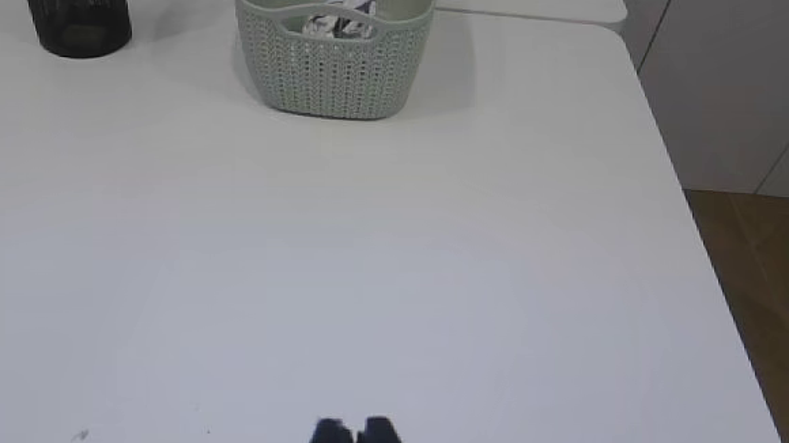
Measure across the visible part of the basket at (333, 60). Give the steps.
True size ≈ 13.7 cm
Opposite edges: (245, 59), (421, 59)
Apparent size = 421 - 245 = 176 px
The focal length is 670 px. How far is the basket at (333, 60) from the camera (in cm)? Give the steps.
Depth = focal length · true size / apparent size = 670 · 13.7 / 176 = 52.2 cm
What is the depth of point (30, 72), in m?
0.56
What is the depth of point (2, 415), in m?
0.36
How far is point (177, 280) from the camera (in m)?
0.43
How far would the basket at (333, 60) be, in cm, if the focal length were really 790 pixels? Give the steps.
Depth = focal length · true size / apparent size = 790 · 13.7 / 176 = 61.5 cm
